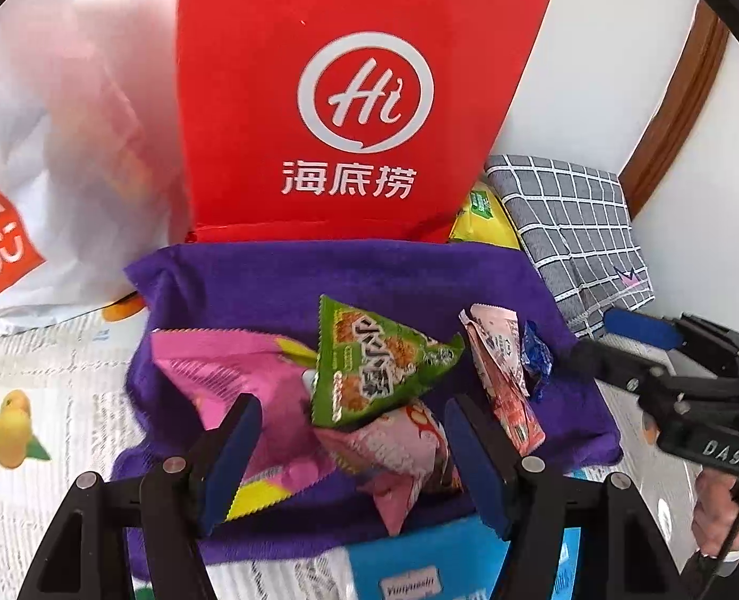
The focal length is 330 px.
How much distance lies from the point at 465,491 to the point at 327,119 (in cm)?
24.2

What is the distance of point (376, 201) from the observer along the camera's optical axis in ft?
0.795

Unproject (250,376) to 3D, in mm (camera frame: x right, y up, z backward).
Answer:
(-55, -35, -140)

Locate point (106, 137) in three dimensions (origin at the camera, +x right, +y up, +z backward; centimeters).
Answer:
(-16.1, 10.5, -13.4)

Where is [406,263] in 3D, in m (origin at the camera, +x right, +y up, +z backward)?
(0.032, 0.032, -0.279)

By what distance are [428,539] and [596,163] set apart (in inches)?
22.76

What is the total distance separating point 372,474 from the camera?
0.139 metres

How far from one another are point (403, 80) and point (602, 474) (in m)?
0.352

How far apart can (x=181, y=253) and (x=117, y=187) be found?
7.3cm

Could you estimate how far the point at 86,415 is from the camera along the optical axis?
0.490 ft

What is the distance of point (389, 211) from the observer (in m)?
0.253

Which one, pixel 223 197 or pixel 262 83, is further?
pixel 223 197

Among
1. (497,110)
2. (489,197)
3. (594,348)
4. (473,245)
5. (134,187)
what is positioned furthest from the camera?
(489,197)

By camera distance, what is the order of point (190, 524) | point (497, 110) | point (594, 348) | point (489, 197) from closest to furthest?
1. point (190, 524)
2. point (594, 348)
3. point (497, 110)
4. point (489, 197)

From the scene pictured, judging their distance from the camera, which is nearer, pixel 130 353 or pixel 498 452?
pixel 498 452

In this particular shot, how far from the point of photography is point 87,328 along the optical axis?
0.615 ft

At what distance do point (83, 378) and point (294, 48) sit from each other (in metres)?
0.257

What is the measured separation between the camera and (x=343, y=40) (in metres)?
0.138

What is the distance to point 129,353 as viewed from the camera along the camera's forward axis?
18.7 cm

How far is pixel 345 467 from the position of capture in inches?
5.51

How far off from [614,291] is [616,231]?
0.150 meters

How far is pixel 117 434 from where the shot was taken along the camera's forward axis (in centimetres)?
15.0

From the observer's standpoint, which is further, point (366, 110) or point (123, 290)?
point (123, 290)
